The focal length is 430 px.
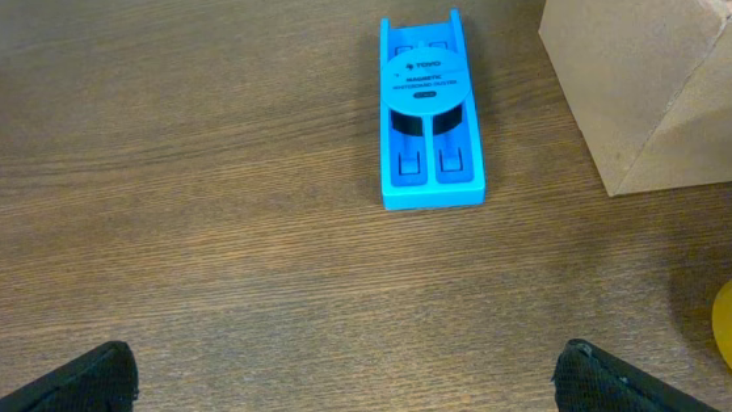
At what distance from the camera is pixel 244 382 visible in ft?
0.65

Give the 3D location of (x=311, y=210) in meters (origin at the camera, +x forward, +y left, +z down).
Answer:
(0.242, 0.031, 0.003)

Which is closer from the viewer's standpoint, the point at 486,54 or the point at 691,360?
the point at 691,360

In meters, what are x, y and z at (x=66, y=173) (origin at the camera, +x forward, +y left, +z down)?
(0.283, 0.206, -0.022)

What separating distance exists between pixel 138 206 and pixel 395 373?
18.6 centimetres

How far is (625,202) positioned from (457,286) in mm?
97

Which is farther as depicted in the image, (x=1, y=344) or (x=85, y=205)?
(x=85, y=205)

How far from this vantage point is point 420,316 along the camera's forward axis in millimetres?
203

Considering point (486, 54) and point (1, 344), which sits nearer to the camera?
point (1, 344)

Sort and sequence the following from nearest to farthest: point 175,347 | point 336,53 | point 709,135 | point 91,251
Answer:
point 709,135 → point 175,347 → point 91,251 → point 336,53

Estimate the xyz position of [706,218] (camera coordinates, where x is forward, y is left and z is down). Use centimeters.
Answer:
(20.9, -16.4, 0.6)

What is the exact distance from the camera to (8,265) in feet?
0.82

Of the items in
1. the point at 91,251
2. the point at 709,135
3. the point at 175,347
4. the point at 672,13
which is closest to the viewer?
the point at 672,13

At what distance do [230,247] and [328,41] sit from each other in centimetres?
17.2

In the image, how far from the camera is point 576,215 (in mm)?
219

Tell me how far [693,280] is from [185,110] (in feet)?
1.02

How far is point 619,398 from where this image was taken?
2.95 inches

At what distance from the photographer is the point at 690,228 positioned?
0.682ft

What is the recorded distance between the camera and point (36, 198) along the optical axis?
27.5 cm

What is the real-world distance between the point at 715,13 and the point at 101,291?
29.8cm

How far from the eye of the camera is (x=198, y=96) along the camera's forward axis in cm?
30.4

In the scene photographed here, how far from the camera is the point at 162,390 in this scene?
0.657ft

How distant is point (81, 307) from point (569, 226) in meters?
0.27
